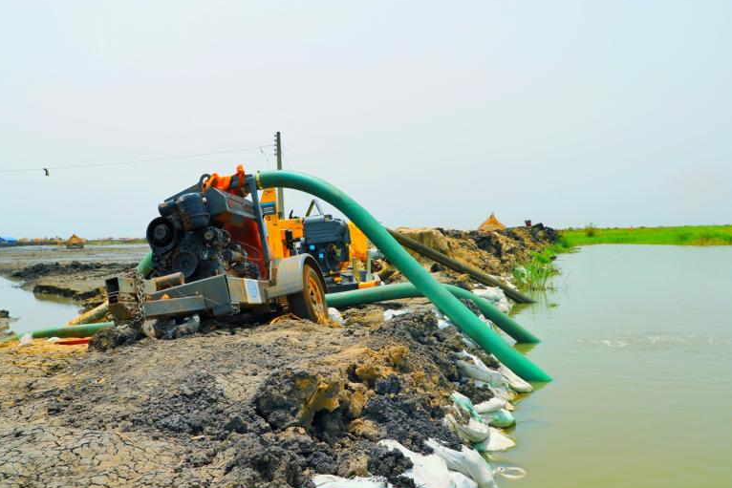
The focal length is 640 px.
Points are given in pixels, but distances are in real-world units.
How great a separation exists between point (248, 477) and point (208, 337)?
3126mm

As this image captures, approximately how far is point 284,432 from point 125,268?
24.8 metres

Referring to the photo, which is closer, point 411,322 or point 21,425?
point 21,425

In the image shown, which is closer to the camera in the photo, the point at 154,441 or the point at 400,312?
the point at 154,441

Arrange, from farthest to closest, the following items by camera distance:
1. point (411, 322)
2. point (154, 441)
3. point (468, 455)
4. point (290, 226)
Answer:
point (290, 226) > point (411, 322) > point (468, 455) > point (154, 441)

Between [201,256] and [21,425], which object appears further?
[201,256]

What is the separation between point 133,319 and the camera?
5.86 m

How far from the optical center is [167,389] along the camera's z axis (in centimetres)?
414

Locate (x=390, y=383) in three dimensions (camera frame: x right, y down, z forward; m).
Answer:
(0.17, 1.01, 4.65)

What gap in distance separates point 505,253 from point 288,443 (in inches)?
883

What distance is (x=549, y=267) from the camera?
19.9 meters

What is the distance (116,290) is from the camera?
5495 mm

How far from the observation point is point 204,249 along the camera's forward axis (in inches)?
264

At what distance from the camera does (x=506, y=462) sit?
513 cm

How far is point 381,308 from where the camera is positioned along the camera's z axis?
9.88m

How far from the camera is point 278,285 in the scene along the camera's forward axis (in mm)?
7327

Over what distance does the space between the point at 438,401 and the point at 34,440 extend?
2.91 m

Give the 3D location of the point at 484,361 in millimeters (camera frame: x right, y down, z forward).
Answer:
(1364, 1349, 7422)

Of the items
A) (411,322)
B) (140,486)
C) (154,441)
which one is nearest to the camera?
(140,486)

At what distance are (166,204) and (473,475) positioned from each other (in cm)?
422

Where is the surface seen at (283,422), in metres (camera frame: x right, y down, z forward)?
(-0.47, 1.02, 3.68)

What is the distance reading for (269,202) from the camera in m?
10.4

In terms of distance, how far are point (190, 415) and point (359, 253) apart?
32.2 feet
